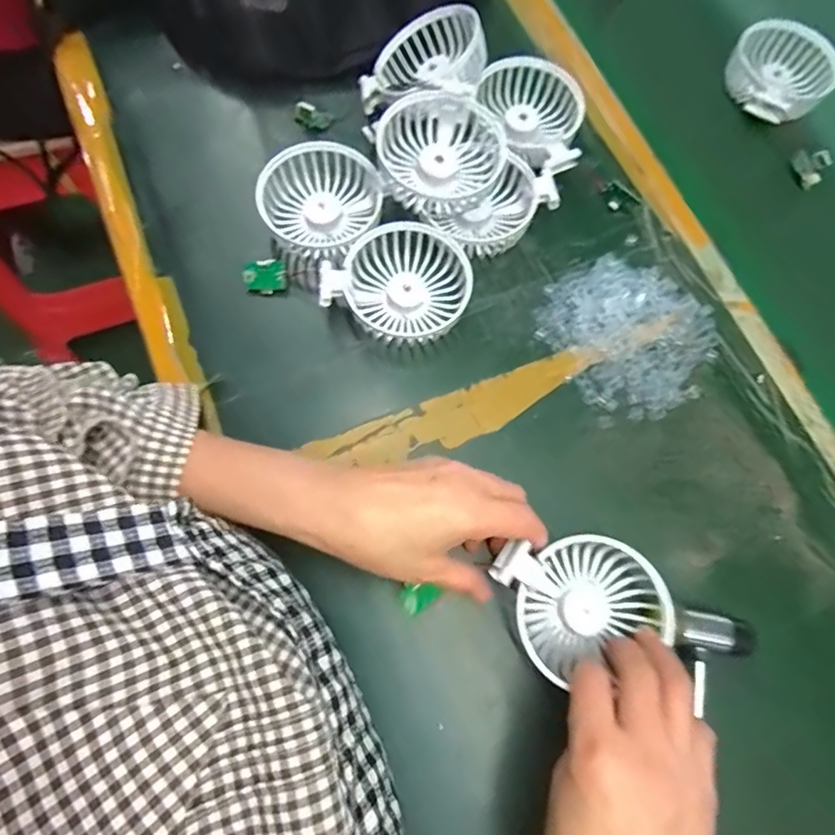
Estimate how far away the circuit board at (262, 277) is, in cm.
39.8
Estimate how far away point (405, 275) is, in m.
0.370
